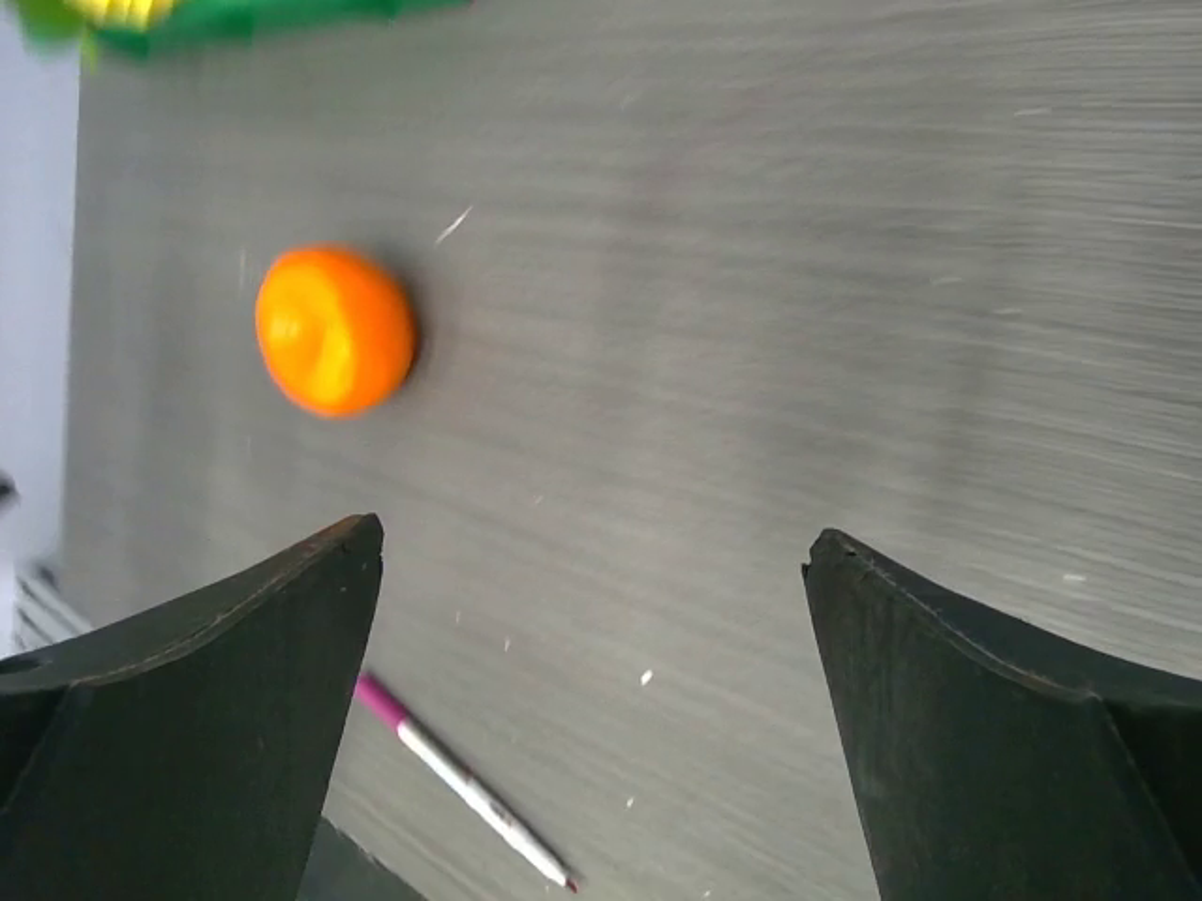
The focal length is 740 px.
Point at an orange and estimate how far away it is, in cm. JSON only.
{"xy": [335, 329], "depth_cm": 34.6}
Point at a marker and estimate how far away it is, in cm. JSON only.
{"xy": [372, 695], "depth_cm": 42.2}
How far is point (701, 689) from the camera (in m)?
0.314
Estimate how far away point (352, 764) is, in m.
0.445
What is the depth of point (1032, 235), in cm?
23.8
